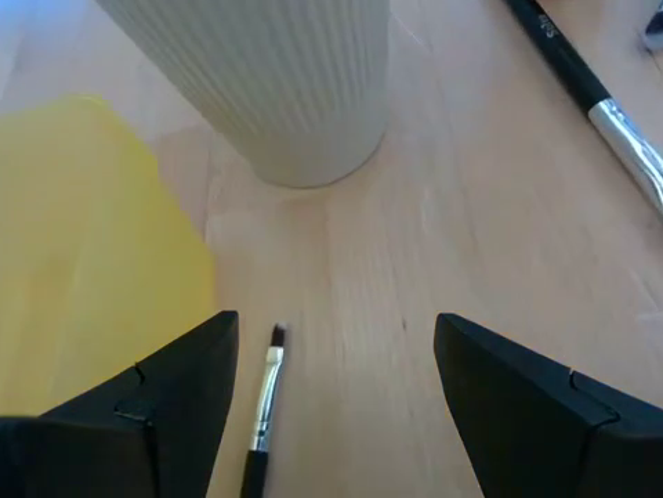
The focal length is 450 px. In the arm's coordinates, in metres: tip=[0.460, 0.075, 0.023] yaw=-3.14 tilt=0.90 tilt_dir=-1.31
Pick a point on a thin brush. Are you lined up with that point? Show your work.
Thin brush: pixel (267, 394)
Going straight down, the gripper lands at: (357, 361)
Offset right in the image ≈ -0.028 m
Offset up in the image ≈ -0.009 m
Image right, in the arm's axes = (cos(yaw), sin(yaw)) = (cos(-3.14), sin(-3.14)) = (-1.000, -0.002)
Image up, in the arm's axes = (-sin(yaw), cos(yaw)) = (0.002, -1.000)
Move = offset right × image right + offset up × image up = -0.028 × (-1.000, -0.002) + (-0.009) × (0.002, -1.000) = (0.028, 0.009) m
Target = tip + move = (0.460, 0.075) + (0.028, 0.009) = (0.488, 0.084) m
Length of the move = √(0.028² + 0.009²) = 0.029 m
Lined up (within 0.02 m)? 0.029 ≥ 0.02, so no
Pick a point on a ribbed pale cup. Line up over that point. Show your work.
Ribbed pale cup: pixel (261, 83)
Going straight down, the gripper lands at: (357, 361)
Offset right in the image ≈ -0.009 m
Offset up in the image ≈ 0.054 m
Image right, in the arm's axes = (cos(yaw), sin(yaw)) = (cos(-3.14), sin(-3.14)) = (-1.000, -0.002)
Image up, in the arm's axes = (-sin(yaw), cos(yaw)) = (0.002, -1.000)
Move = offset right × image right + offset up × image up = -0.009 × (-1.000, -0.002) + 0.054 × (0.002, -1.000) = (0.009, -0.054) m
Target = tip + move = (0.460, 0.075) + (0.009, -0.054) = (0.469, 0.021) m
Length of the move = √(0.009² + (-0.054)²) = 0.055 m
Lined up before moving (within 0.02 m)? 0.055 ≥ 0.02, so no
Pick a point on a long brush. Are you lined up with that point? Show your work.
Long brush: pixel (622, 125)
Going straight down, the gripper lands at: (357, 361)
Offset right in the image ≈ 0.086 m
Offset up in the image ≈ 0.061 m
Image right, in the arm's axes = (cos(yaw), sin(yaw)) = (cos(-3.14), sin(-3.14)) = (-1.000, -0.002)
Image up, in the arm's axes = (-sin(yaw), cos(yaw)) = (0.002, -1.000)
Move = offset right × image right + offset up × image up = 0.086 × (-1.000, -0.002) + 0.061 × (0.002, -1.000) = (-0.086, -0.061) m
Target = tip + move = (0.460, 0.075) + (-0.086, -0.061) = (0.374, 0.014) m
Length of the move = √((-0.086)² + (-0.061)²) = 0.105 m
Lined up (within 0.02 m)? 0.105 ≥ 0.02, so no
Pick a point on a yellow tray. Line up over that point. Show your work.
Yellow tray: pixel (13, 263)
Going straight down, the gripper lands at: (357, 361)
Offset right in the image ≈ -0.142 m
Offset up in the image ≈ 0.050 m
Image right, in the arm's axes = (cos(yaw), sin(yaw)) = (cos(-3.14), sin(-3.14)) = (-1.000, -0.002)
Image up, in the arm's axes = (-sin(yaw), cos(yaw)) = (0.002, -1.000)
Move = offset right × image right + offset up × image up = -0.142 × (-1.000, -0.002) + 0.050 × (0.002, -1.000) = (0.142, -0.050) m
Target = tip + move = (0.460, 0.075) + (0.142, -0.050) = (0.602, 0.025) m
Length of the move = √(0.142² + (-0.050)²) = 0.151 m
Lined up before moving (within 0.02 m)? 0.151 ≥ 0.02, so no
